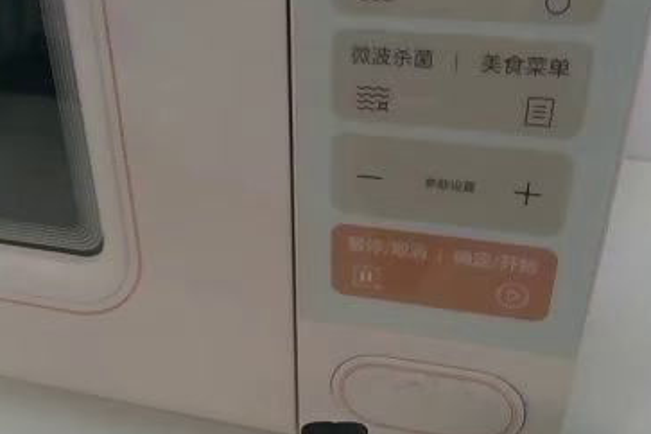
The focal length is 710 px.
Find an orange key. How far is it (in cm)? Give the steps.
Position in the image: (443, 271)
Edges: (331, 258), (555, 286)
Apparent size = √((555 − 331)² + (286 − 258)²) = 226 px
Real size ≈ 6.0 cm
Distance from the camera = focal length × real size / apparent size = 710 × 6.0 / 226 = 18.8 cm
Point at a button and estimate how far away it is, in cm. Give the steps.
Position in the image: (425, 399)
Edges: (333, 383), (524, 416)
Apparent size = √((524 − 333)² + (416 − 383)²) = 194 px
Real size ≈ 5.7 cm
Distance from the camera = focal length × real size / apparent size = 710 × 5.7 / 194 = 20.9 cm
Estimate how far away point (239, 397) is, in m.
0.233
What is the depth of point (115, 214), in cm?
21.3
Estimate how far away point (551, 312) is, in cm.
18.7
